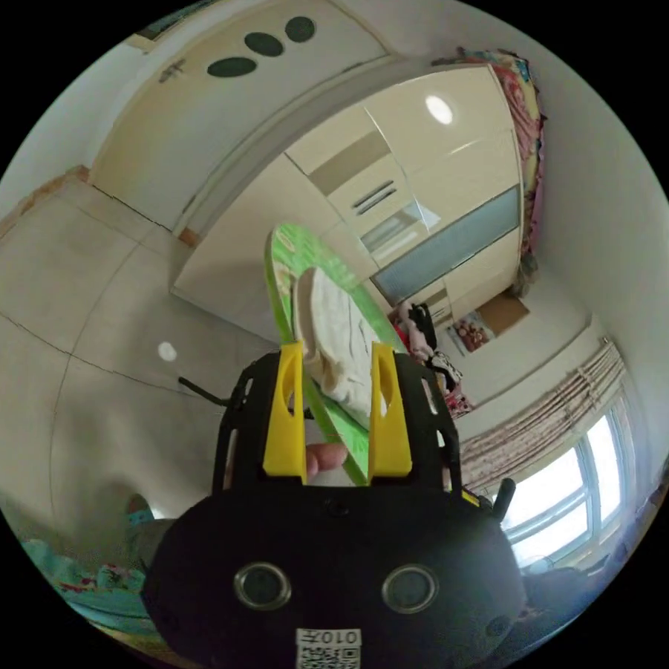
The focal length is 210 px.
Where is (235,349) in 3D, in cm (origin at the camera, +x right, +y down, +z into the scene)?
(-67.3, 9.5, 131.3)

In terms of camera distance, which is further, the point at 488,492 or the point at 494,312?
the point at 494,312

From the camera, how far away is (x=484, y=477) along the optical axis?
1559mm

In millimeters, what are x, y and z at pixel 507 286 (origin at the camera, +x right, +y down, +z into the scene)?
(2236, -658, 2121)

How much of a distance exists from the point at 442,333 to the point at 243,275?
2514mm

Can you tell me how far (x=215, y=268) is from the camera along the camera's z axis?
1.020m

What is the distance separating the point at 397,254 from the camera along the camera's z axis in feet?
4.460

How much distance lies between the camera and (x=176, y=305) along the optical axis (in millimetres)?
1045

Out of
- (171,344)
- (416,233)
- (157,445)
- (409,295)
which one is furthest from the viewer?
(409,295)

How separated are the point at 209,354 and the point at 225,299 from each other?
36.0cm

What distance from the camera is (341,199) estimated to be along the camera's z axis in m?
0.955

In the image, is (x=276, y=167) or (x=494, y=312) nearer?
(x=276, y=167)

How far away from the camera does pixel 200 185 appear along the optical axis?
1.059 meters

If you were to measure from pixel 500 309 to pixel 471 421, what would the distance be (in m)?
1.496

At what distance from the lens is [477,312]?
2428mm

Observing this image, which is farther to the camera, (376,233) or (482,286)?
(482,286)

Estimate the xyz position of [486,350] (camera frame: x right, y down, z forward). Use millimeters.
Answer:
(1943, 170, 2246)

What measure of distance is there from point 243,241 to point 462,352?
267.3 cm

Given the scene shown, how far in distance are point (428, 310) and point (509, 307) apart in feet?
4.942

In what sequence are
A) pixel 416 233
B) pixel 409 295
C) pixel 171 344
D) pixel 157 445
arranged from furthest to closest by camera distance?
pixel 409 295 → pixel 416 233 → pixel 171 344 → pixel 157 445

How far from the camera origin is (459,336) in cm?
248.8

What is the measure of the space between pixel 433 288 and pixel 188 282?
6.277ft

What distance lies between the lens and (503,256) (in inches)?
64.76
